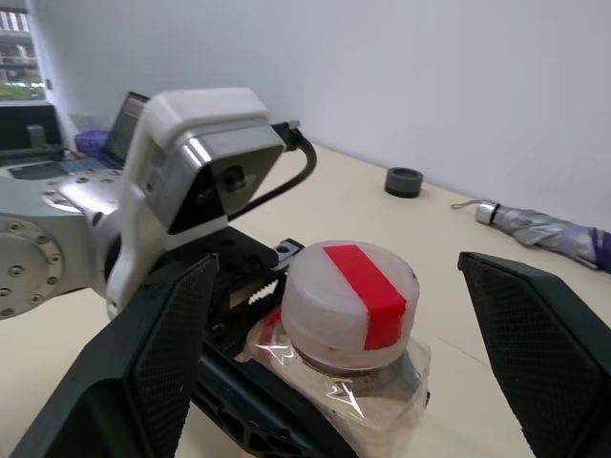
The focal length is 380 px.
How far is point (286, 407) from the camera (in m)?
0.11
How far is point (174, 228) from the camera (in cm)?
13.9
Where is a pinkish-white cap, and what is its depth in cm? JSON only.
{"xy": [350, 300], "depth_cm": 9.6}
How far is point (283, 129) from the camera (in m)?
0.17
